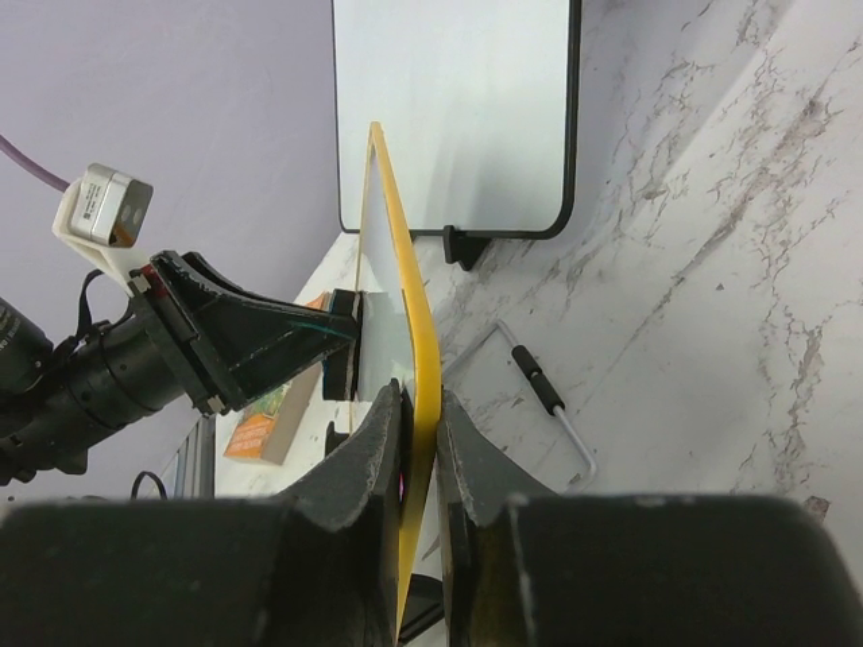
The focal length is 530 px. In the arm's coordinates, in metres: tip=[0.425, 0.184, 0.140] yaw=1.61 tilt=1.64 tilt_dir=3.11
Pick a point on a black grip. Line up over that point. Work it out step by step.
Black grip: at (549, 398)
Spot straight below the gripper: (653, 540)
Error right in the picture ≈ -0.031 m
Error up in the picture ≈ 0.090 m
Picture right, in the arm's axes = (cos(yaw), sin(yaw)) = (cos(1.61), sin(1.61)) = (-0.039, 0.999)
Picture up, in the arm's axes = (-sin(yaw), cos(yaw)) = (-0.999, -0.039)
Move = error right × picture right + error up × picture up = -0.031 × (-0.039, 0.999) + 0.090 × (-0.999, -0.039) = (-0.089, -0.034) m
Target = tip + move = (0.425, 0.184) + (-0.089, -0.034) = (0.336, 0.150) m
Length of the move = √((-0.089)² + (-0.034)²) = 0.095 m
Already lined up (within 0.02 m)? 0.095 ≥ 0.02, so no
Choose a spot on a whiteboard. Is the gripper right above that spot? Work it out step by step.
Whiteboard: at (468, 81)
Spot straight below the gripper: (653, 540)
Error right in the picture ≈ 0.010 m (measured parallel to the ground, though from here the point appears left of the landing spot)
Error up in the picture ≈ 0.313 m
Picture right, in the arm's axes = (cos(yaw), sin(yaw)) = (cos(1.61), sin(1.61)) = (-0.039, 0.999)
Picture up, in the arm's axes = (-sin(yaw), cos(yaw)) = (-0.999, -0.039)
Move = error right × picture right + error up × picture up = 0.010 × (-0.039, 0.999) + 0.313 × (-0.999, -0.039) = (-0.313, -0.002) m
Target = tip + move = (0.425, 0.184) + (-0.313, -0.002) = (0.112, 0.182) m
Length of the move = √((-0.313)² + (-0.002)²) = 0.313 m
Lined up (within 0.02 m)? 0.313 ≥ 0.02, so no
